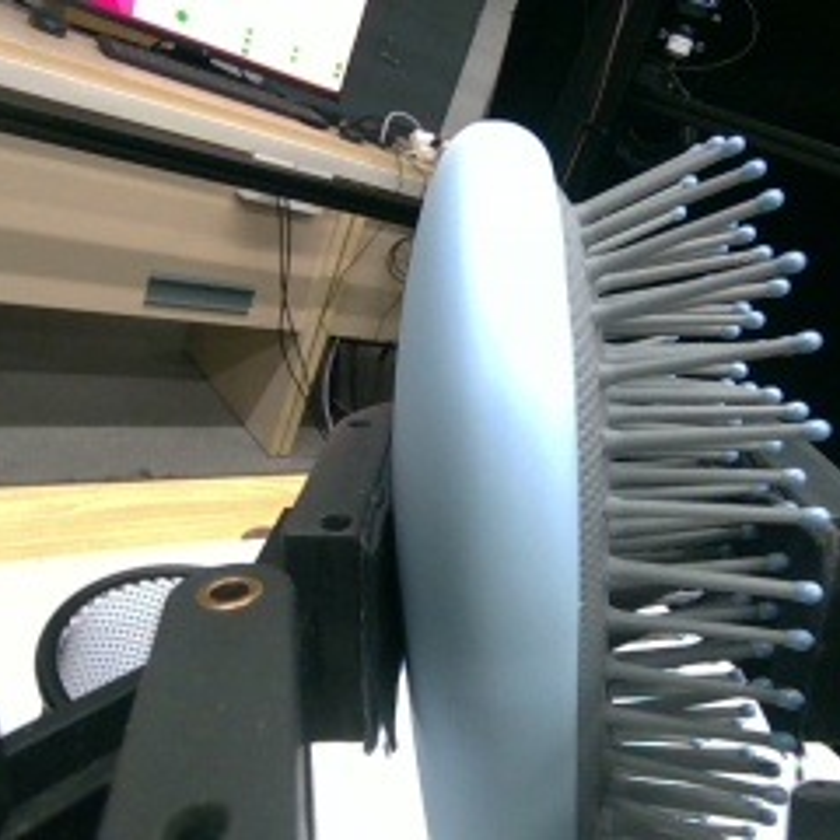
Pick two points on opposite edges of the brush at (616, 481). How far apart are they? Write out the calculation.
Physical span ≈ 4.5 cm
Edge pixels: (393, 481), (803, 481)
Apparent span = 803 - 393 = 410 px
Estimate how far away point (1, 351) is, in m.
1.729
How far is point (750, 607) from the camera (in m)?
0.082
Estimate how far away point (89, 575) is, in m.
0.387
